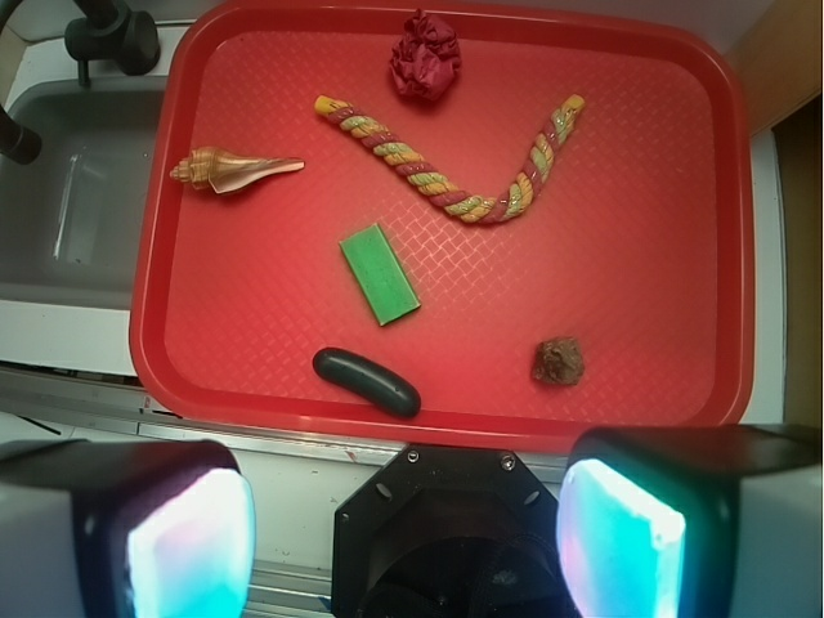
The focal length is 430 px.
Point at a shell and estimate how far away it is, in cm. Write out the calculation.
Pixel: (232, 170)
Endpoints: (233, 192), (238, 156)
Span in the image = √((238 - 233)² + (192 - 156)²) = 36 px
Actual span ≈ 2.4 cm
Depth = focal length · actual span / span in the image = 430 · 2.4 / 36 = 28.7 cm
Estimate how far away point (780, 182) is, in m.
0.287
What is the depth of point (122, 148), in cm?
36.1
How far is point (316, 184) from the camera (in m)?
0.299
